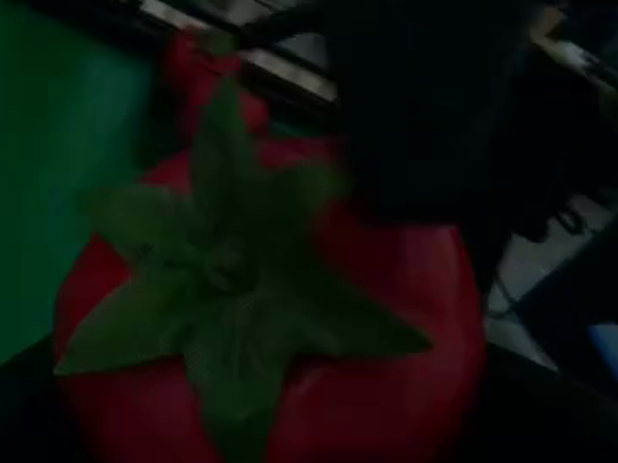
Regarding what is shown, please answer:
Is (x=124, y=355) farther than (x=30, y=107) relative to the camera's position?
No

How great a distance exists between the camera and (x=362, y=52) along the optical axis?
2.64 inches

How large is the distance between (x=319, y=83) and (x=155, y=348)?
0.59 metres

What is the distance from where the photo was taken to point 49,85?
0.39 m

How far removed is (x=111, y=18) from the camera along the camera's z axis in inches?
20.08

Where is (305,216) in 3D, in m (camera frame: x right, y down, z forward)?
(-0.001, -0.002, 0.072)

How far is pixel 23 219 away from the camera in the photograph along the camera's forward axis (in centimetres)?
28.3

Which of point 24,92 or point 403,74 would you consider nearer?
point 403,74

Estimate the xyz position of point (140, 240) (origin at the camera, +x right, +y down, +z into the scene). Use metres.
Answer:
(-0.023, 0.001, 0.073)

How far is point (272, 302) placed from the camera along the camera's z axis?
6.9 centimetres

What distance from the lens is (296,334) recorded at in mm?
67

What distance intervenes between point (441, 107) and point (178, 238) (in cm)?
3.6

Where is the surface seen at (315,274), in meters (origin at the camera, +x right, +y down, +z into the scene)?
(0.001, 0.005, 0.070)

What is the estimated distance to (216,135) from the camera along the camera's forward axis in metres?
0.08

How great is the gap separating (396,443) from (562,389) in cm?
2.7

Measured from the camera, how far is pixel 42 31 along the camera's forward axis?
44.7 cm

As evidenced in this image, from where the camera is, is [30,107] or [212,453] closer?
[212,453]

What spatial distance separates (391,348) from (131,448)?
0.04 m

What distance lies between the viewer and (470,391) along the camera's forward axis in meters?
0.08

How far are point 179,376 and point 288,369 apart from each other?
1.4cm

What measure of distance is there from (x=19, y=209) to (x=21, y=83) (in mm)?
137
